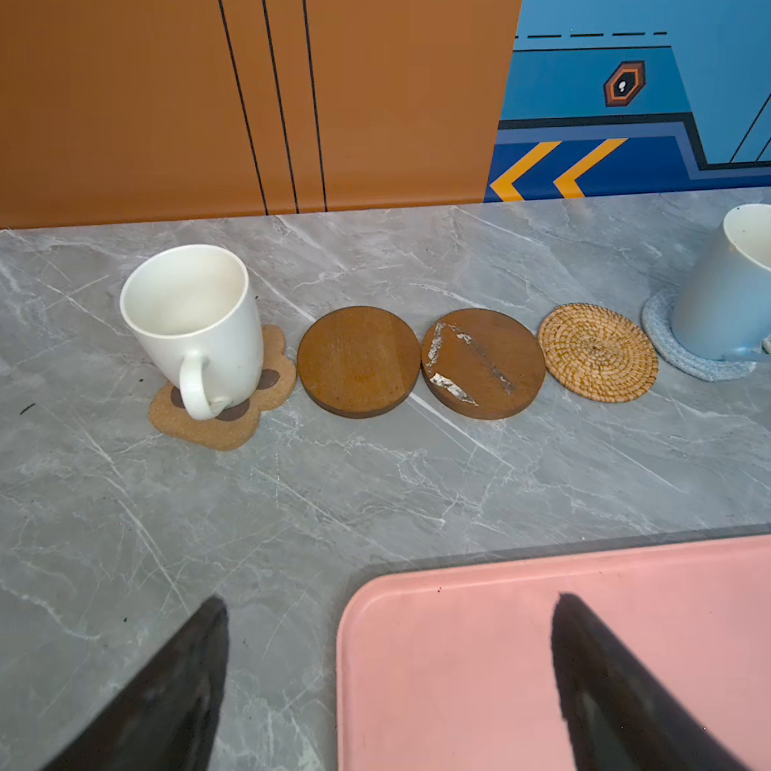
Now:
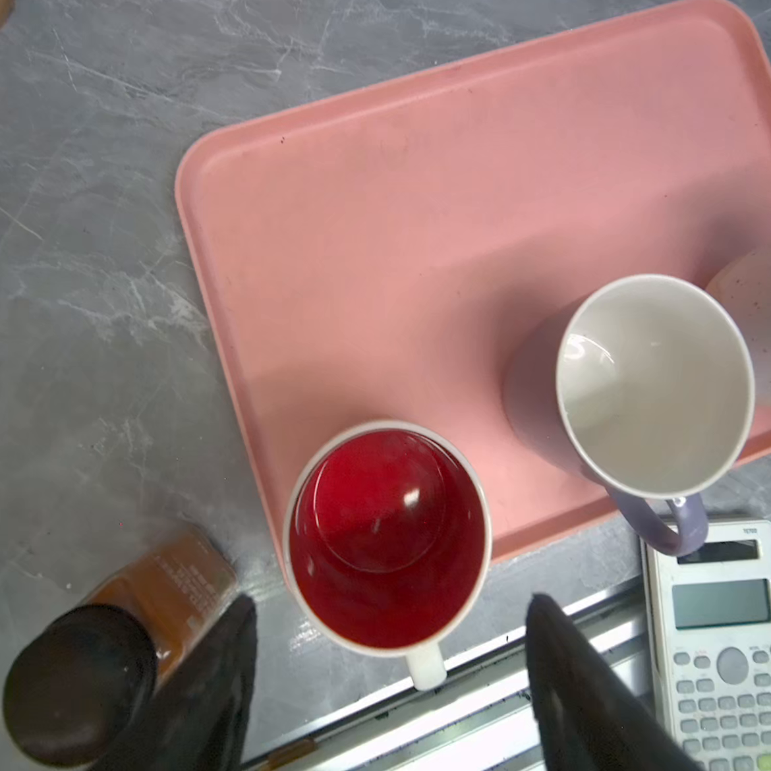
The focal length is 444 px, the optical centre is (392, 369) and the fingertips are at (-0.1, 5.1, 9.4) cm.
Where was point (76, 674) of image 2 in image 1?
out of view
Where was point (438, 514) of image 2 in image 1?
out of view
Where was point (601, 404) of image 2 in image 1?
out of view
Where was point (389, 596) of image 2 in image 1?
out of view
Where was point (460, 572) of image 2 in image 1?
out of view
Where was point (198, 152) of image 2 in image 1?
[365, 593]
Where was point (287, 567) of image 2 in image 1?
out of view
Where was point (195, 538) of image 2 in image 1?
out of view
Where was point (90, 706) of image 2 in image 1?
out of view
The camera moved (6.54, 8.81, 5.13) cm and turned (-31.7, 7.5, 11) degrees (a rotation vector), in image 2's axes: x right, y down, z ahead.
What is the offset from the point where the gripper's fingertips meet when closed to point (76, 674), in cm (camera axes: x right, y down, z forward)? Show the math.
In image 1: out of view, so can't triangulate
Depth ≈ 14.3 cm
Right of the camera ≈ -10.2 cm
Down from the camera ≈ 9.2 cm
Offset = (right, down, depth) - fingertips = (-10.2, 9.2, 14.3) - (-0.1, 5.1, 9.4) = (-10.1, 4.1, 4.9) cm
Is that point where the fingertips would close? no
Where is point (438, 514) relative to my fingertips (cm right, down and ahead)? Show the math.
In image 1: out of view, so can't triangulate
Depth ≈ 24.9 cm
Right of the camera ≈ 2.6 cm
Down from the camera ≈ 7.6 cm
Offset = (right, down, depth) - fingertips = (2.6, 7.6, 24.9) - (-0.1, 5.1, 9.4) = (2.7, 2.5, 15.5) cm
Is that point where the fingertips would close? no
